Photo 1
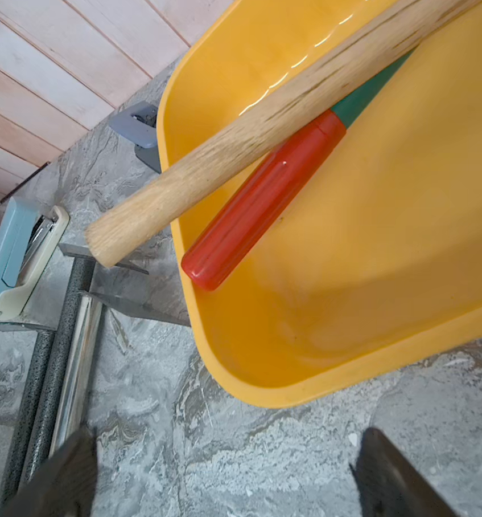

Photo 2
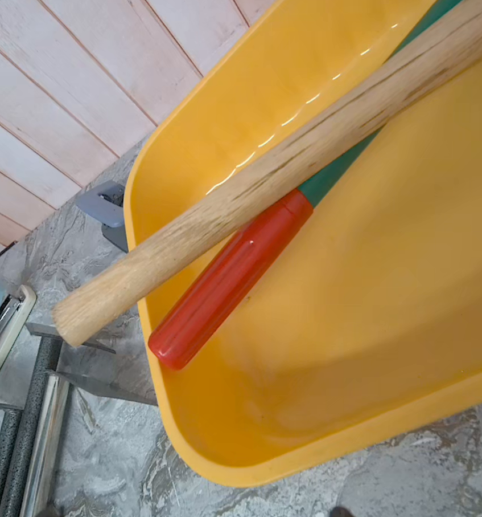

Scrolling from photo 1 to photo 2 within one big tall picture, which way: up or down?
up
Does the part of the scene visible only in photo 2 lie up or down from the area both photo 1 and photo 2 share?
up
